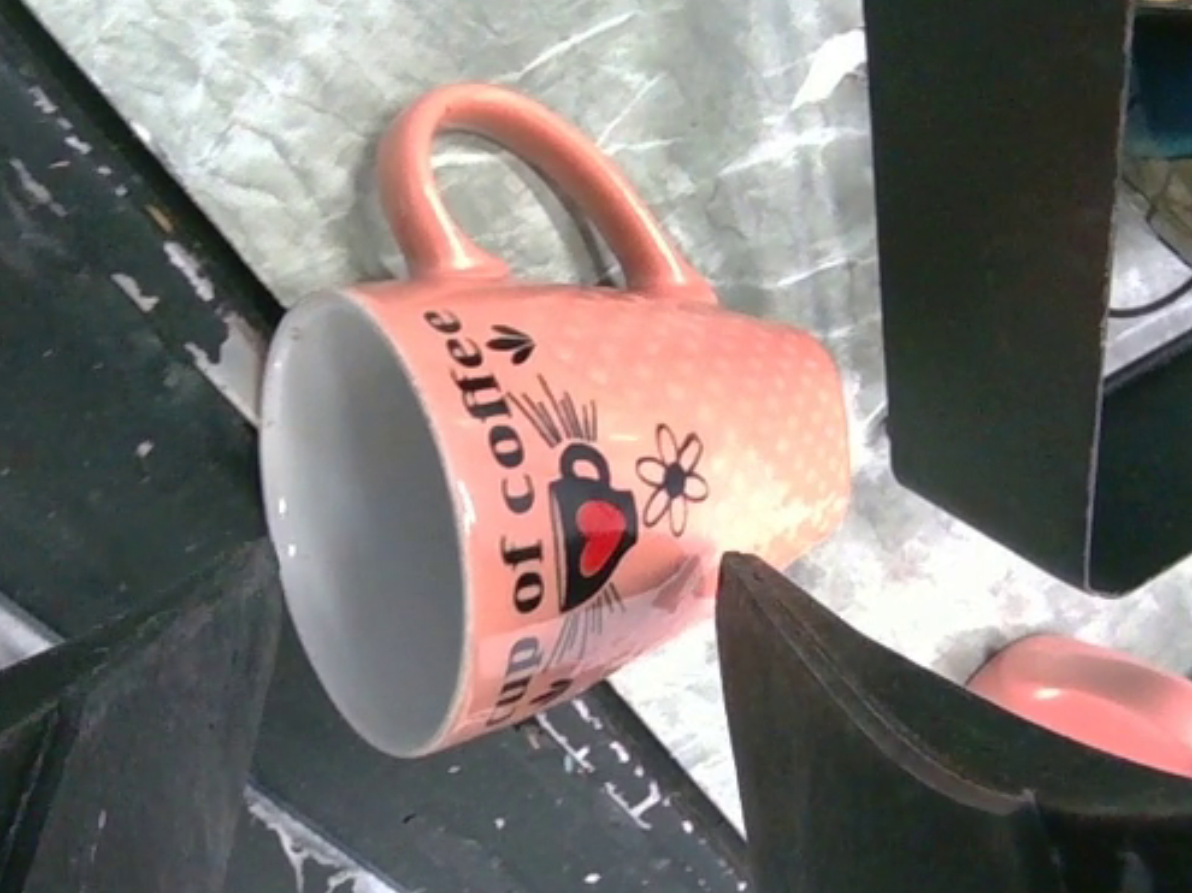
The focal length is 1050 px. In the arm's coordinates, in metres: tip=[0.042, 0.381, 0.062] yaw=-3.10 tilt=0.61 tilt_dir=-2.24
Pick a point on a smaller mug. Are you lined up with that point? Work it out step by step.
Smaller mug: pixel (538, 439)
Going straight down, the gripper lands at: (491, 571)
Offset right in the image ≈ 0.004 m
Offset up in the image ≈ 0.023 m
Image right, in the arm's axes = (cos(yaw), sin(yaw)) = (cos(-3.10), sin(-3.10)) = (-0.999, -0.042)
Image up, in the arm's axes = (-sin(yaw), cos(yaw)) = (0.042, -0.999)
Move = offset right × image right + offset up × image up = 0.004 × (-0.999, -0.042) + 0.023 × (0.042, -0.999) = (-0.003, -0.023) m
Target = tip + move = (0.042, 0.381) + (-0.003, -0.023) = (0.039, 0.358) m
Distance to move = √((-0.003)² + (-0.023)²) = 0.023 m
Lined up (within 0.02 m)? 0.023 ≥ 0.02, so no
